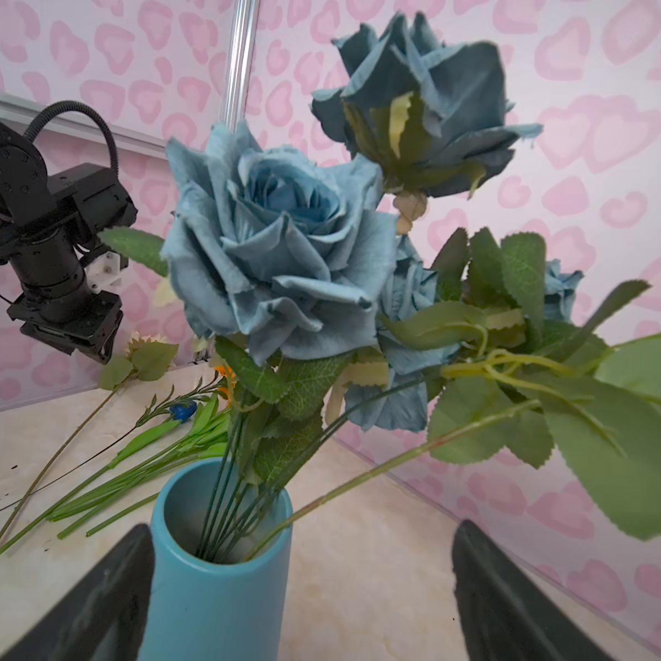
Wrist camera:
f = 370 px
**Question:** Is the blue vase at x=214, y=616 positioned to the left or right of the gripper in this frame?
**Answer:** left

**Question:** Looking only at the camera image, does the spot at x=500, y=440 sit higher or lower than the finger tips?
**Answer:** higher

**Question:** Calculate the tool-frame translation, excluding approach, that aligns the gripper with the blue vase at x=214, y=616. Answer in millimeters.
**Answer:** 38 left, 94 down

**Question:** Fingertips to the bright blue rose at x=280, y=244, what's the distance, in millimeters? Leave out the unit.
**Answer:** 80

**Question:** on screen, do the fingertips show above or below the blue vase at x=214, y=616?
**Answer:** above

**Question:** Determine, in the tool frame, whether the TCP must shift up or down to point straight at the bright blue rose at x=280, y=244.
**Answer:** up

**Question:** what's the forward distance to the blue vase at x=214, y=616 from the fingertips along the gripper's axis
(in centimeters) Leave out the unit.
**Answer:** 3.4

